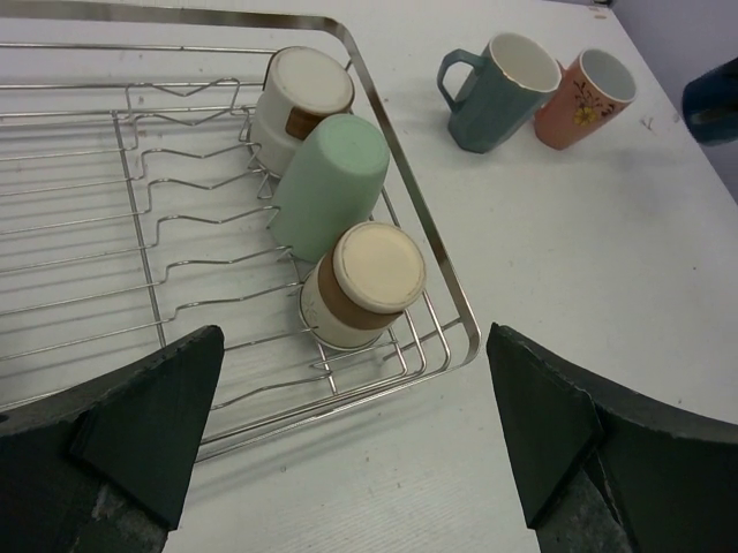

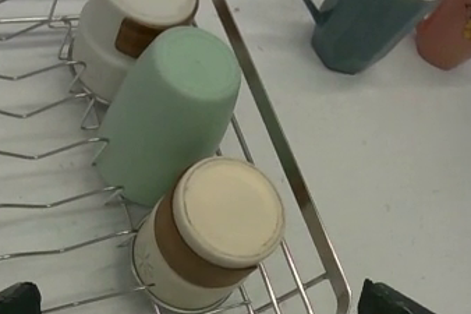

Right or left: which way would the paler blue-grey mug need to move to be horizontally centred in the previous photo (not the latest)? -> left
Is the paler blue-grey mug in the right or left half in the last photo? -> right
